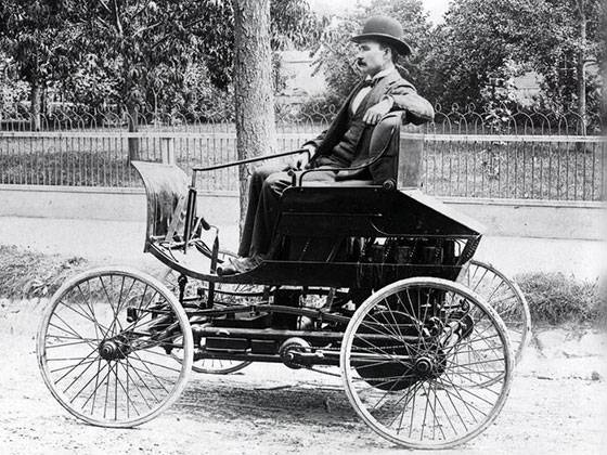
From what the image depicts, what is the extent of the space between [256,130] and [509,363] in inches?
137

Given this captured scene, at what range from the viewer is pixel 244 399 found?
16.3 ft

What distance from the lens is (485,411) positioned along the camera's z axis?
4953 mm

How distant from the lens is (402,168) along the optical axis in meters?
4.25

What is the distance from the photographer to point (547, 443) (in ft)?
13.7

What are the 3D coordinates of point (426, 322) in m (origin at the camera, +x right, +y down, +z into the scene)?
(0.60, 0.46, 4.38)

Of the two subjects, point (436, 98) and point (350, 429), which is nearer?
point (350, 429)

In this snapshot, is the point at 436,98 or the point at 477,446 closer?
the point at 477,446

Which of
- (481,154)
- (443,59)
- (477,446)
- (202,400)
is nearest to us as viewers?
(477,446)

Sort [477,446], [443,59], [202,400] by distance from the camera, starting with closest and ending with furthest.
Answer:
[477,446] < [202,400] < [443,59]

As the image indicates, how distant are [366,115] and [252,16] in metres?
2.79

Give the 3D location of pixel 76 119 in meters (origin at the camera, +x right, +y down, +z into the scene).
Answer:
(-3.28, -1.56, 12.92)

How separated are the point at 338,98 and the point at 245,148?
3223 millimetres

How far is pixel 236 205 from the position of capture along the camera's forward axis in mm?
11387

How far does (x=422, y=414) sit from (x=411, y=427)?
771mm

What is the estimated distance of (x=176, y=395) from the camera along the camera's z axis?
165 inches

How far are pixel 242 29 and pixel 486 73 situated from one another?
2678 mm

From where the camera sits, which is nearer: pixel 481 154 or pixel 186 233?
pixel 186 233

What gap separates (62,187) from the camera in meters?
12.4

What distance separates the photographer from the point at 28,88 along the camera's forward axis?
13.2 metres

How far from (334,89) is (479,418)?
19.9 ft

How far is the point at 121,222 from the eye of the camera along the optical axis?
11826 mm

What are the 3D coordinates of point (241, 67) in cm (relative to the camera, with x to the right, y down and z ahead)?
(-47, -122, 683)
